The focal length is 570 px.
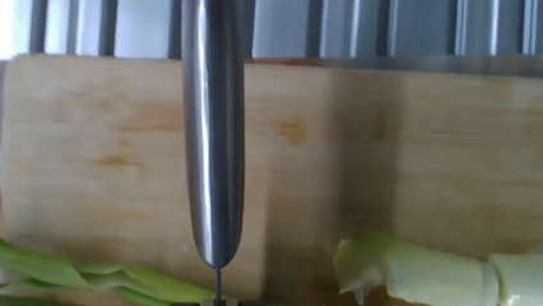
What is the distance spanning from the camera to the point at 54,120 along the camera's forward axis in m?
0.304

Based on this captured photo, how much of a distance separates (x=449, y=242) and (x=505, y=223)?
0.105 feet

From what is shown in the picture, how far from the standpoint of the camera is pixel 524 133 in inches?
12.82

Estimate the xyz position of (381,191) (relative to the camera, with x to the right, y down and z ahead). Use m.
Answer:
(0.060, 0.021, 0.318)

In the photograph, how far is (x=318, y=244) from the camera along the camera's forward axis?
315mm

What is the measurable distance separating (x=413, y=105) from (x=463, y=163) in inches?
1.64

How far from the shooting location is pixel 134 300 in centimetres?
29.5

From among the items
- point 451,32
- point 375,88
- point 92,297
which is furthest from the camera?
point 451,32

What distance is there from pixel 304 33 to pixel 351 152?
0.249 ft

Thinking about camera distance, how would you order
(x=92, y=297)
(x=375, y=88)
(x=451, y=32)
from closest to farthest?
(x=92, y=297), (x=375, y=88), (x=451, y=32)

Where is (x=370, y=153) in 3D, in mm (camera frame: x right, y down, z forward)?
(54, 0, 318)

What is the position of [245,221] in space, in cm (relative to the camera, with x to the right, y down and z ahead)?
(-1.4, 3.7, 31.2)

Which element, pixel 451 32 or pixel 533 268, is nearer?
pixel 533 268

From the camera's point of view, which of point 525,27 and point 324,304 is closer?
point 324,304

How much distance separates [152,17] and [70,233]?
131 mm

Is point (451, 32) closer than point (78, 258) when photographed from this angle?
No

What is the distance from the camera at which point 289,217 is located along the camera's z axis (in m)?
0.314

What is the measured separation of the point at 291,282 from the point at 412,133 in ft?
0.343

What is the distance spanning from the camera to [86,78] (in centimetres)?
30.6

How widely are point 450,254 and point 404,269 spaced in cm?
3.1

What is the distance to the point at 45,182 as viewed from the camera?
0.303 meters

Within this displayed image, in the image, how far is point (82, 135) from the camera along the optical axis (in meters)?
0.305

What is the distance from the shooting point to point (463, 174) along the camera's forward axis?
32.2cm
